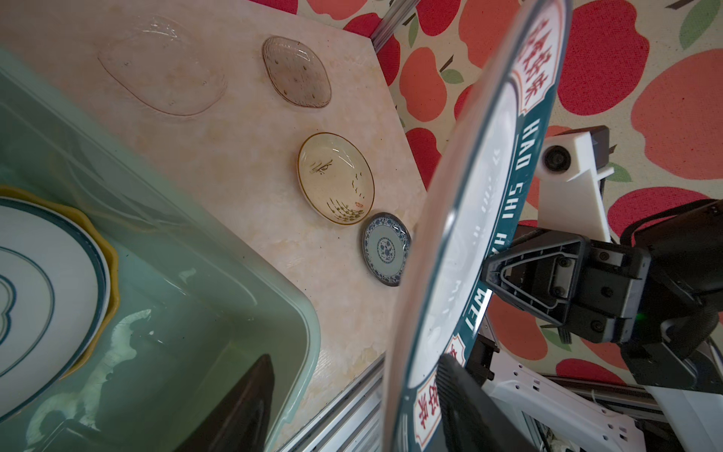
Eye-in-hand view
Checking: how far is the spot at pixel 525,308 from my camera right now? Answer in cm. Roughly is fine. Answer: 19 cm
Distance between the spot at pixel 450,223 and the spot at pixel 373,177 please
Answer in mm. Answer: 548 mm
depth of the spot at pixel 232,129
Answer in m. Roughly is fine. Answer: 0.42 m
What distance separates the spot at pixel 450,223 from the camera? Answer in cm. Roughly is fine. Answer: 6 cm
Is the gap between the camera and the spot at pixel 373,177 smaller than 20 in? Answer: nope
